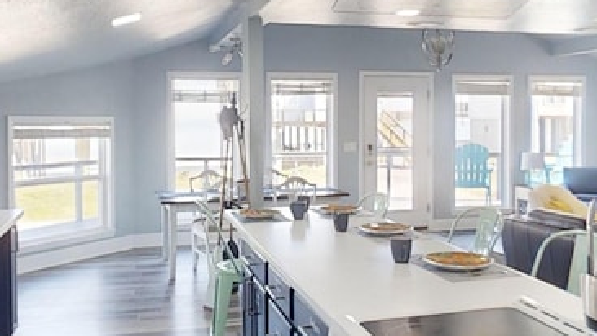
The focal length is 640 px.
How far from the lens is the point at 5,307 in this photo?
4.00 m

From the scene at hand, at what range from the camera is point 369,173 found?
802 cm

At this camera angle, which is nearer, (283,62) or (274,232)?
(274,232)

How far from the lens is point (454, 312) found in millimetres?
1896

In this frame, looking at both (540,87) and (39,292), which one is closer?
(39,292)

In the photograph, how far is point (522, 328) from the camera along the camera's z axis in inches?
69.1

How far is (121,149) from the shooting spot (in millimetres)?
7048

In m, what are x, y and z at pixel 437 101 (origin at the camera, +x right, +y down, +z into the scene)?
(1.81, -0.86, 8.26)

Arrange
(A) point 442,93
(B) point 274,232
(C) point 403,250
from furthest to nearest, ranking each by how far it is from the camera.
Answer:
(A) point 442,93 > (B) point 274,232 > (C) point 403,250

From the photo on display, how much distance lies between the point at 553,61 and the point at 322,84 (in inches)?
128

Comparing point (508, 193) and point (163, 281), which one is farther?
point (508, 193)

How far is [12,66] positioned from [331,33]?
400 cm

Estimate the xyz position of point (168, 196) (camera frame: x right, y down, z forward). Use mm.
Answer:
(-1276, 276, 6246)

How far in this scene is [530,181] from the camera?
861 centimetres

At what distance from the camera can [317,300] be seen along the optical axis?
6.62 feet

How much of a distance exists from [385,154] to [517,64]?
2208mm

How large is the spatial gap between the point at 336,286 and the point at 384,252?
2.12 feet

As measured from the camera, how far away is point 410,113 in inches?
322

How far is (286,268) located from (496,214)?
1431 millimetres

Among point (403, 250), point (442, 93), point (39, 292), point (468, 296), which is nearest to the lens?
point (468, 296)

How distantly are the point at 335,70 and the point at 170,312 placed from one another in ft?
13.2

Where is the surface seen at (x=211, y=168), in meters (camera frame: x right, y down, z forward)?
(-1.03, 0.01, 7.49)

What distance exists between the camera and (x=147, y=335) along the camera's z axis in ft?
14.3
